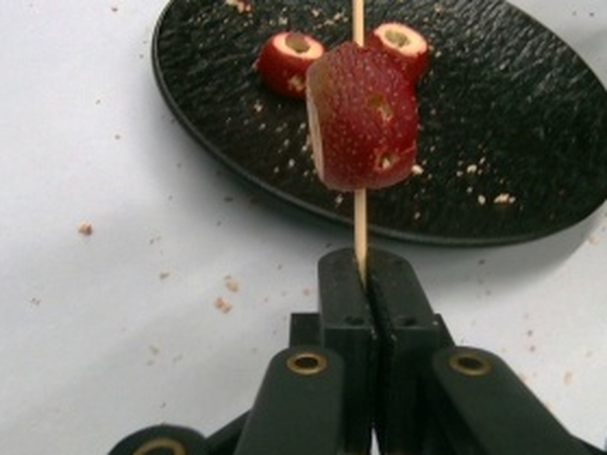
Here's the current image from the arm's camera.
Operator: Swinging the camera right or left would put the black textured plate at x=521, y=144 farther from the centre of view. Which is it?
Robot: left
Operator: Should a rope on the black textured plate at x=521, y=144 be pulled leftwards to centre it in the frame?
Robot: yes
